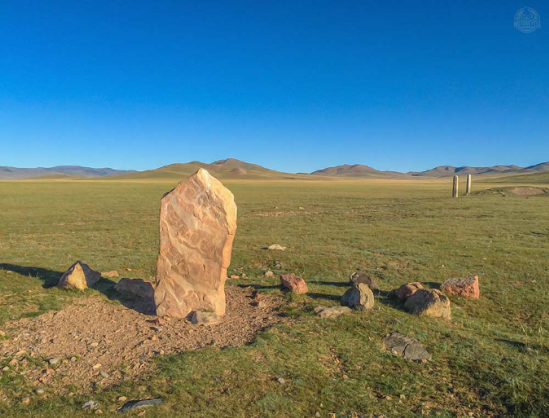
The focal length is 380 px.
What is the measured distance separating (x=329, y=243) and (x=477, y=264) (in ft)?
19.4

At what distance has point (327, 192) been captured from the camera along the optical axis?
208 feet

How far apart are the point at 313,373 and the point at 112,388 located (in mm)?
3008

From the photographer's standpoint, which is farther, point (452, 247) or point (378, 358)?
point (452, 247)

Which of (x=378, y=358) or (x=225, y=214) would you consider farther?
(x=225, y=214)

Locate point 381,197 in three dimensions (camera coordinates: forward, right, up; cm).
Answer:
(5109, 1455, 160)

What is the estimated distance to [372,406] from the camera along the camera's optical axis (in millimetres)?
5168

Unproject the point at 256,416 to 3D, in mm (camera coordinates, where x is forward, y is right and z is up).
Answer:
(4898, -239, -2693)

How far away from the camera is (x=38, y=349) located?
657 cm

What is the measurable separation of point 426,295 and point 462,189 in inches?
2715

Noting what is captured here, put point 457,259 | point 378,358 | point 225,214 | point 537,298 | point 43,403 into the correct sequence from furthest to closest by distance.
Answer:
point 457,259 > point 537,298 > point 225,214 > point 378,358 > point 43,403

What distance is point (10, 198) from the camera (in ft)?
138

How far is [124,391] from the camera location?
5.43 m

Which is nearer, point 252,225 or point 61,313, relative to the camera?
point 61,313

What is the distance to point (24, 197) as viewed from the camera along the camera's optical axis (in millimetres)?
43781

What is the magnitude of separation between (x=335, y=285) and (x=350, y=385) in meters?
4.95

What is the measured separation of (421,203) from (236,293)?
33113mm

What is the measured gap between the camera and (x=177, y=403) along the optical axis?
511 centimetres

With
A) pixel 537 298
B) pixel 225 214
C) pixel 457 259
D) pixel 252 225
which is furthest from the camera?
pixel 252 225

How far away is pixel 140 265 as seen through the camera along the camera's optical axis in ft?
42.2

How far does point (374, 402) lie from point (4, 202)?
4334 cm

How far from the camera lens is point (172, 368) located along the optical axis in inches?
234

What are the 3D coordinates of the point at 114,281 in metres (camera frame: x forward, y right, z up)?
(10.67, -4.53, -2.06)
